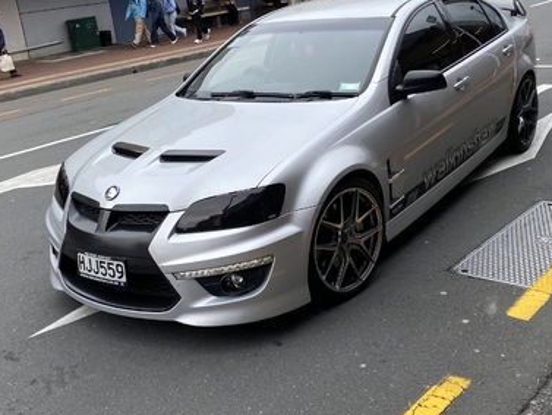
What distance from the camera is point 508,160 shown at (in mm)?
6436

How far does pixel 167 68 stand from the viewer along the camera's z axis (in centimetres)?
1806

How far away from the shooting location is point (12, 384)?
3.70 meters

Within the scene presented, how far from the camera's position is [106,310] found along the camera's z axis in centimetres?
389

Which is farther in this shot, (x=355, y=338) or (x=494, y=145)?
(x=494, y=145)

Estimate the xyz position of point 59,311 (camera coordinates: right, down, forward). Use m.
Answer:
(-1.31, 0.63, 4.42)

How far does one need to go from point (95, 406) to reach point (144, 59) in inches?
657

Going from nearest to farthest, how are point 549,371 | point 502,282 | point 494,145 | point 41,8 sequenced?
point 549,371
point 502,282
point 494,145
point 41,8

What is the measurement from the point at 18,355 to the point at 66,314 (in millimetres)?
451

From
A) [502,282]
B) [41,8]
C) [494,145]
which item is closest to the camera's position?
[502,282]

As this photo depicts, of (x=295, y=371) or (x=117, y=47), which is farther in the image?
(x=117, y=47)

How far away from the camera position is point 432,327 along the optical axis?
3832mm

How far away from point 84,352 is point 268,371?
1.04 metres

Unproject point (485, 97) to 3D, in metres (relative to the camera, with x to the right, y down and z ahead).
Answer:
(1.63, -0.86, 5.61)

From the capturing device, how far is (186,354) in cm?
379

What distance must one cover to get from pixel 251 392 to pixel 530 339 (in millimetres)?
1415

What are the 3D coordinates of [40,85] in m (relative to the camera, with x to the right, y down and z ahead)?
(-5.33, -2.75, 16.39)

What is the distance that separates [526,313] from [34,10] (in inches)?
858

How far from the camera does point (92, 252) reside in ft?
12.6

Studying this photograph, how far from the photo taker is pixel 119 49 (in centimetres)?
2326

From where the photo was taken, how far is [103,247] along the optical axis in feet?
12.4

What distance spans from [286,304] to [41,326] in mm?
1497

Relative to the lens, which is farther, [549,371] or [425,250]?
[425,250]
